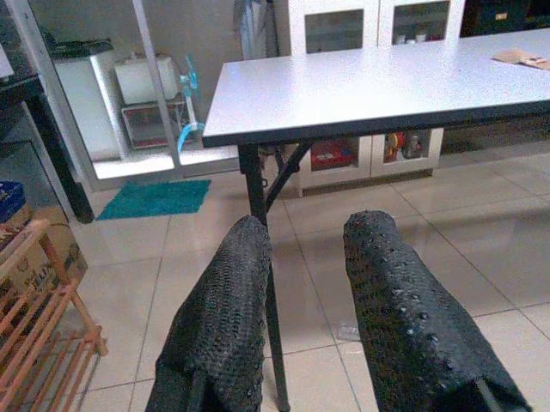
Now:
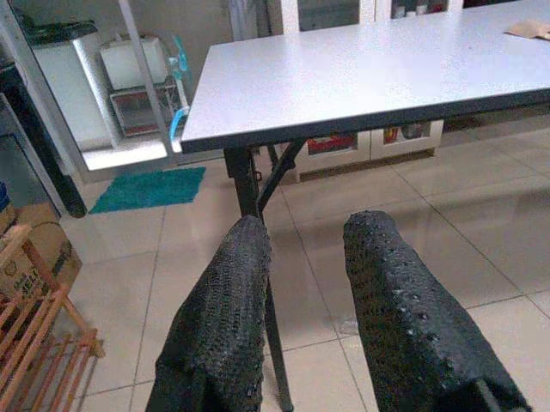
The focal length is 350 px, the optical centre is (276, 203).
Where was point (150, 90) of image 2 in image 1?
[162, 105]
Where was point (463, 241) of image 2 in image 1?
[459, 256]
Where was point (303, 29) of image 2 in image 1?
[310, 52]
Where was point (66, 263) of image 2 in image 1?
[73, 264]
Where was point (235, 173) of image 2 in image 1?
[246, 168]
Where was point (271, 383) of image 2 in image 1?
[270, 385]
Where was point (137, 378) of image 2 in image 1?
[138, 376]
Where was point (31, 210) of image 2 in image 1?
[43, 212]
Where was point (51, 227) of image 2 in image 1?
[63, 229]
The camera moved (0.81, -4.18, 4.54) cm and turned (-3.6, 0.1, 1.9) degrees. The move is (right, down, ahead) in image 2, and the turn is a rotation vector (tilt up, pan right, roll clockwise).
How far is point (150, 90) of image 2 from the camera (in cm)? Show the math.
In image 1: (162, 105)
Lens distortion: small
Corrected for the turn = (162, 105) rotated by (3.6, -0.1, -1.9) degrees = (155, 85)
Parallax in x = 155 - 150 = 5 px, too small to triangulate
Depth by eye ≈ 162.2 cm
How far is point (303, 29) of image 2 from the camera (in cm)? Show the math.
In image 1: (310, 52)
Lens distortion: small
Corrected for the turn = (310, 52) rotated by (3.6, -0.1, -1.9) degrees = (305, 24)
Parallax in y = 24 - 29 = -5 px, too small to triangulate
Depth by eye ≈ 131.2 cm
